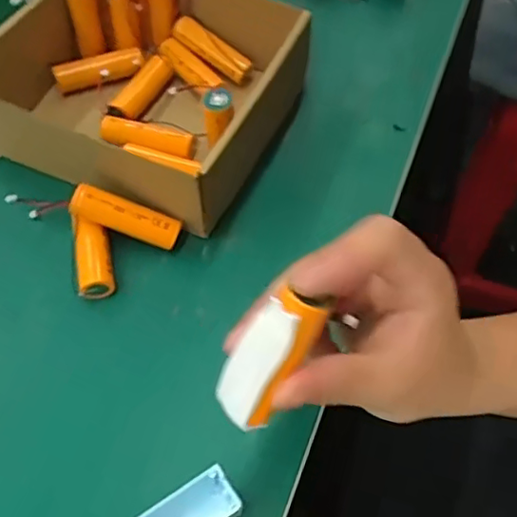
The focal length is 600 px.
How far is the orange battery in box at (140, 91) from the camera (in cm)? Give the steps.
Edge pixels: (166, 58), (115, 115)
Real span ≈ 6.6 cm
Span in pixels = √((166 - 115)² + (115 - 58)²) = 76 px
Depth = focal length × real span / span in pixels = 600 × 6.6 / 76 = 52.1 cm
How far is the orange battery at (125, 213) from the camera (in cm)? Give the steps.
Edge pixels: (71, 197), (178, 236)
Real span ≈ 7.7 cm
Span in pixels = √((178 - 71)² + (236 - 197)²) = 114 px
Depth = focal length × real span / span in pixels = 600 × 7.7 / 114 = 40.5 cm
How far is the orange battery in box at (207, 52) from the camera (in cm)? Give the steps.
Edge pixels: (175, 21), (247, 75)
Real span ≈ 7.6 cm
Span in pixels = √((247 - 175)² + (75 - 21)²) = 90 px
Depth = focal length × real span / span in pixels = 600 × 7.6 / 90 = 50.7 cm
